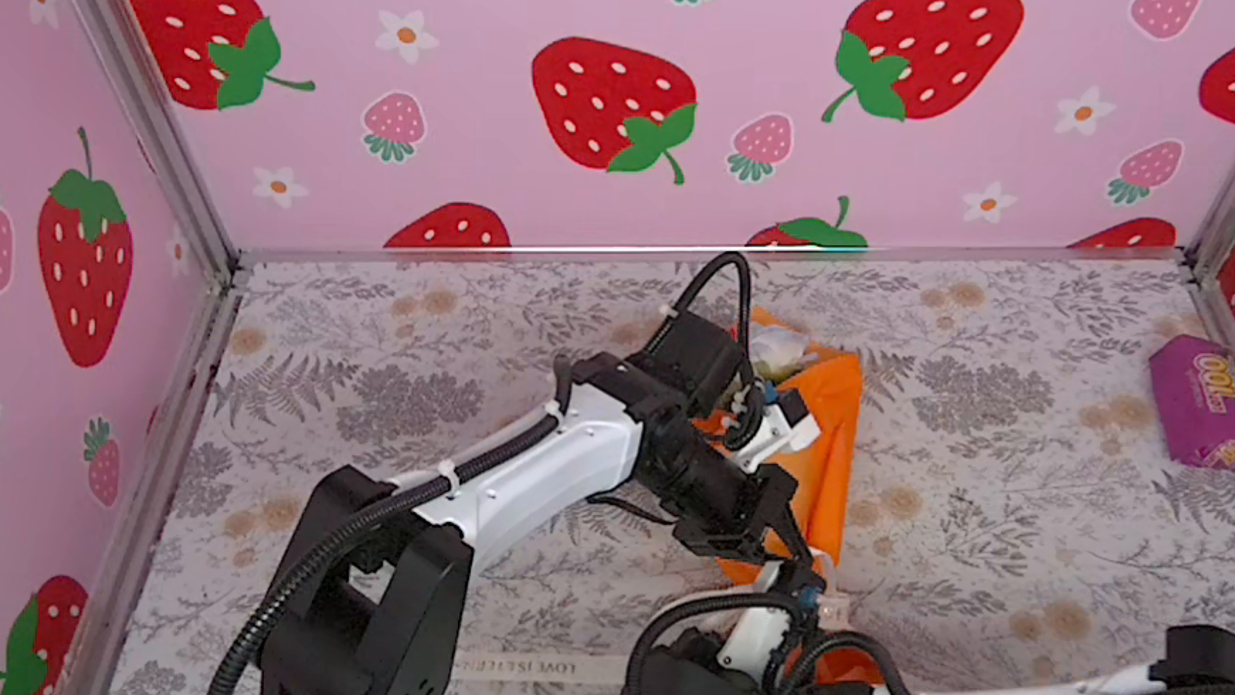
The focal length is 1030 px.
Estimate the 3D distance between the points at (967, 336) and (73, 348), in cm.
92.0
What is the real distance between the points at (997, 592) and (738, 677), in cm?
35.0
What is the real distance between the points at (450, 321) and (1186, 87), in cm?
84.4
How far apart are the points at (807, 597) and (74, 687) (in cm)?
69.4
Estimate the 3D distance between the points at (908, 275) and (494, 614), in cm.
61.9
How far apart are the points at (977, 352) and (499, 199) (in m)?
0.577
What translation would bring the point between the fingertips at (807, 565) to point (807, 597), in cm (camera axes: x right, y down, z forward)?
-1.5, 0.2, -10.4
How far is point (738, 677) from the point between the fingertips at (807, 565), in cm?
14.4
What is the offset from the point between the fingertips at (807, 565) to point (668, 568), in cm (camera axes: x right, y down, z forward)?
-11.3, 2.9, 13.2
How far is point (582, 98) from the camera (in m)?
1.110
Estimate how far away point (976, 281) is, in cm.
122.4
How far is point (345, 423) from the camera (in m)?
1.091
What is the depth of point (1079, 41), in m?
1.072
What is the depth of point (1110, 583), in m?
0.971
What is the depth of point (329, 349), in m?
1.154
